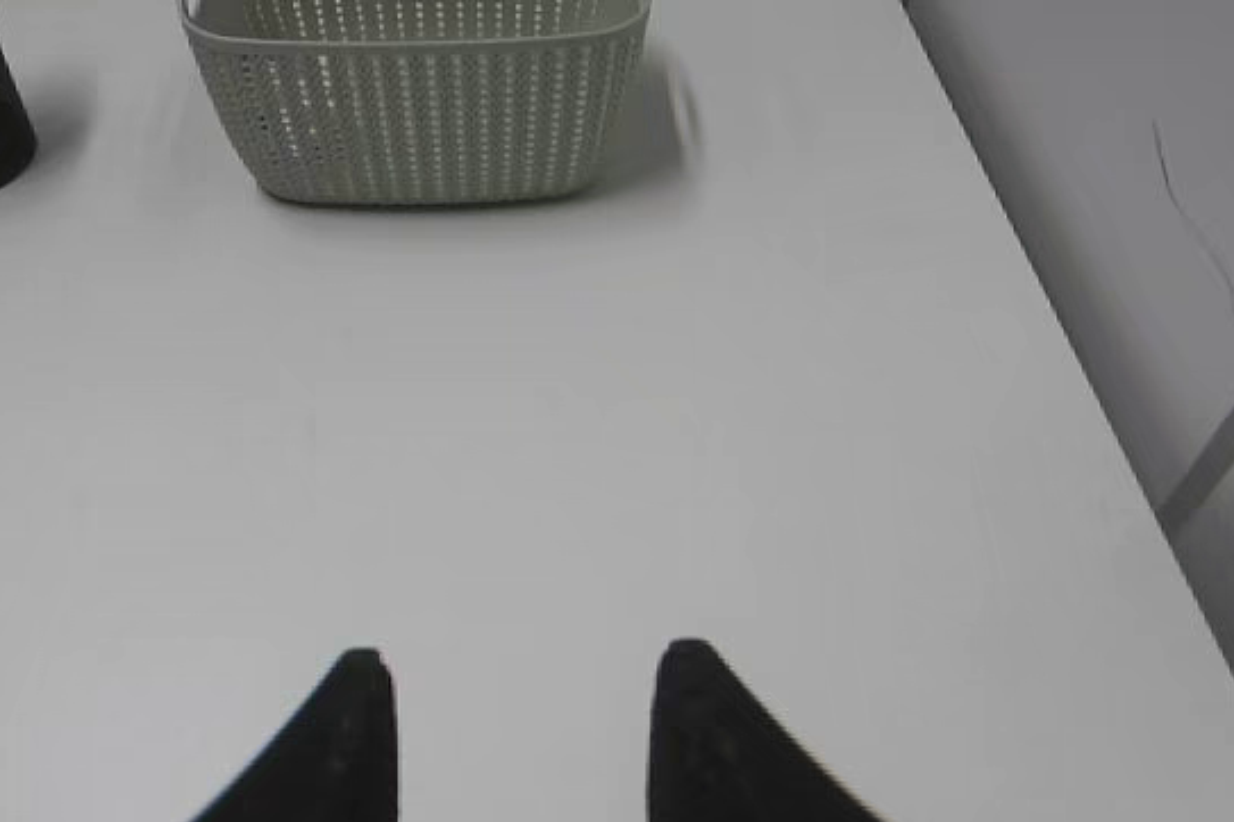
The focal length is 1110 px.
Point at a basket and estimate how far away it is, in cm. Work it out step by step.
Location: (348, 101)
Endpoints: (214, 102), (621, 102)
Span in the image = 621 − 214 = 407 px
True span ≈ 18.2 cm
Distance from the camera = focal length × true span / span in the image = 1110 × 18.2 / 407 = 49.6 cm
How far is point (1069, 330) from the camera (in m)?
0.525
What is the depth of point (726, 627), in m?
0.390
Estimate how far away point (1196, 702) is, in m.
0.374
